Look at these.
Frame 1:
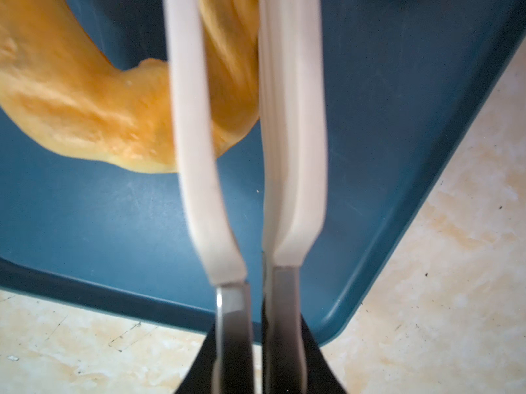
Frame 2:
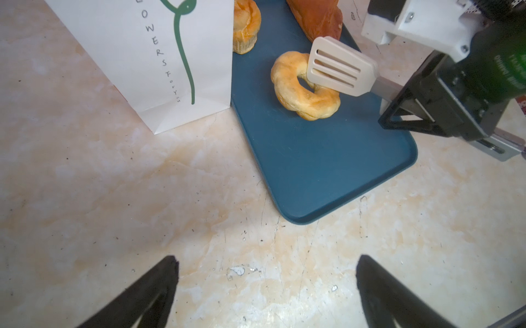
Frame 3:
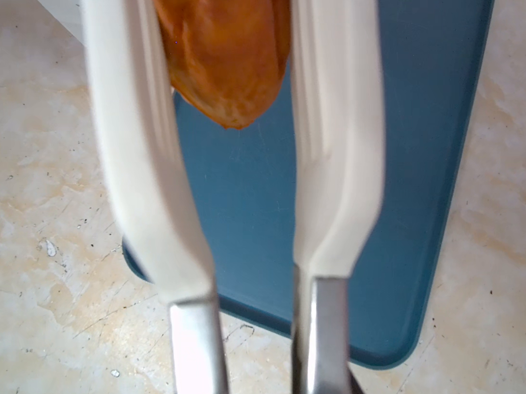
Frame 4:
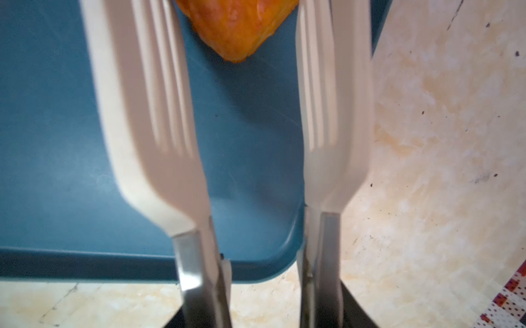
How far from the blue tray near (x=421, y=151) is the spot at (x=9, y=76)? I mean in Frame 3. 42.9 centimeters
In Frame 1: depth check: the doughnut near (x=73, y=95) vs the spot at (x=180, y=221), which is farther the spot at (x=180, y=221)
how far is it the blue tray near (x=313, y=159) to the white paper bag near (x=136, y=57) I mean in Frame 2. 23.0 centimeters
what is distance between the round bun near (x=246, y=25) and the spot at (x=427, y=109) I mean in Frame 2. 24.9 centimeters
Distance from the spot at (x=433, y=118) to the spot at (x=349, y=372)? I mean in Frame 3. 29.1 centimeters
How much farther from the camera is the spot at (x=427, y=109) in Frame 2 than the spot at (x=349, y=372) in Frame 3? 10.3 centimeters
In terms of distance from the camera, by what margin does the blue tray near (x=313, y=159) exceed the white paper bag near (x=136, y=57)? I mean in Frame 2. 13.2 centimeters
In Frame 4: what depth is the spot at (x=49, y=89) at 8.8 centimeters
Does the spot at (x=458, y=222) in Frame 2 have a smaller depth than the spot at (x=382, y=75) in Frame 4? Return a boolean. false
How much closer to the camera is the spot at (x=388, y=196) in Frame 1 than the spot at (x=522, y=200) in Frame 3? 13.9 centimeters
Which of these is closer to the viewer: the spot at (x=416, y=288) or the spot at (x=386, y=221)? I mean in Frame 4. the spot at (x=386, y=221)
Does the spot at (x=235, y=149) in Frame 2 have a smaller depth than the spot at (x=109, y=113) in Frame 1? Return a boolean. false
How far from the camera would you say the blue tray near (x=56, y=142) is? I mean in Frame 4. 9.5 centimeters
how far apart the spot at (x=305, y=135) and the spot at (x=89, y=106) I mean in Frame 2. 29.4 centimeters
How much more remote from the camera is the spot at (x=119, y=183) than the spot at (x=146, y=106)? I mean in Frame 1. 5.6 centimeters
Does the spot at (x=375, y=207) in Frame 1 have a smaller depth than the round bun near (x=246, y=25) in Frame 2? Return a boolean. true
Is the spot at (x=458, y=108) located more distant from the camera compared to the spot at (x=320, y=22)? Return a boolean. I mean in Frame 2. false
